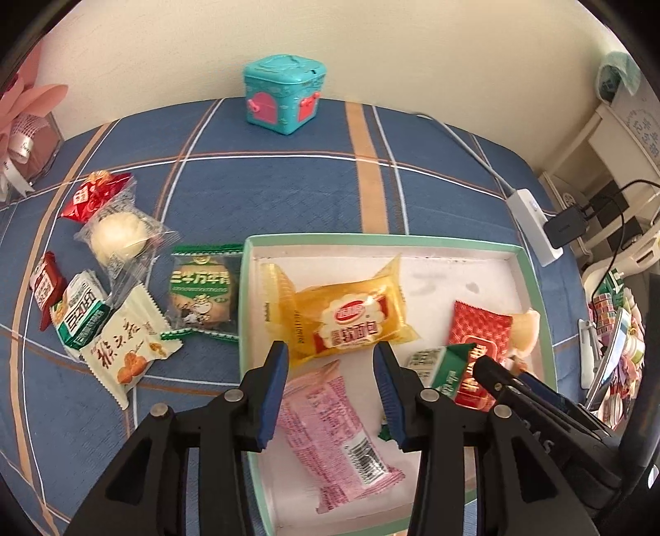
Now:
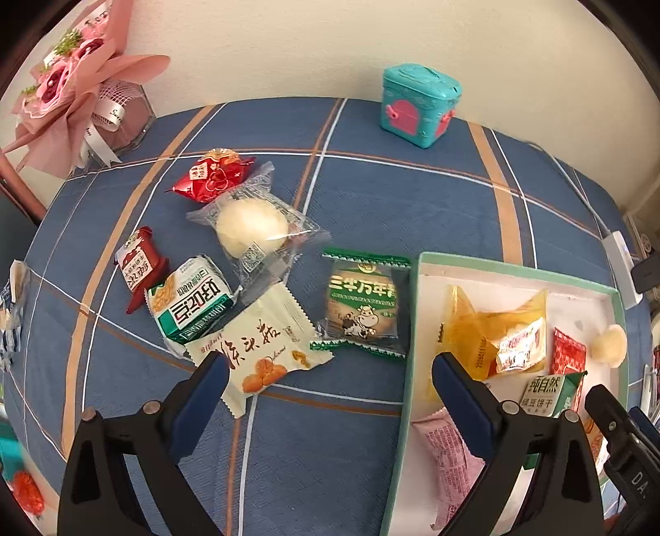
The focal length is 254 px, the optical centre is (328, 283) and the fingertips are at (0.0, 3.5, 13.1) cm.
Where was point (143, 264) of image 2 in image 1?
[47, 285]
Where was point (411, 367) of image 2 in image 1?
[238, 347]
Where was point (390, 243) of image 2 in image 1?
[236, 233]
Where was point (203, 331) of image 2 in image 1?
[92, 335]
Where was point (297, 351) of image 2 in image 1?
[154, 343]
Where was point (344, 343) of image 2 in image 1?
[189, 331]
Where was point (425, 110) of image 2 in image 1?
[280, 98]
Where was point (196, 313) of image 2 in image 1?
[81, 320]
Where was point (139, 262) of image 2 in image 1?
[44, 284]
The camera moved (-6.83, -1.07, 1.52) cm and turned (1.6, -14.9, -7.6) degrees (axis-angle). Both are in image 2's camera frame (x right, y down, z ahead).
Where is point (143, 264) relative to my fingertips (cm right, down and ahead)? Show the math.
Same point in image 1: (47, 285)
Lens distortion: too large to triangulate
Depth ≈ 17.6 cm
Right of the camera ≈ -16.0 cm
Down from the camera ≈ -1.6 cm
From the fingertips = (right, down, depth) - fingertips = (-16.0, -1.6, 17.6) - (0.0, 3.5, 13.1) = (-16.0, -5.1, 4.5) cm
Would the fingertips close on that exact spot? no
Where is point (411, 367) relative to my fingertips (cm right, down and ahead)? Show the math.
Same point in image 1: (238, 347)
Lens distortion: too large to triangulate
Depth ≈ 13.7 cm
Right of the camera ≈ 4.8 cm
Down from the camera ≈ 4.9 cm
From the fingertips = (right, down, depth) - fingertips = (4.8, 4.9, 13.7) - (0.0, 3.5, 13.1) = (4.8, 1.4, 0.6) cm
Would the fingertips close on that exact spot? maybe
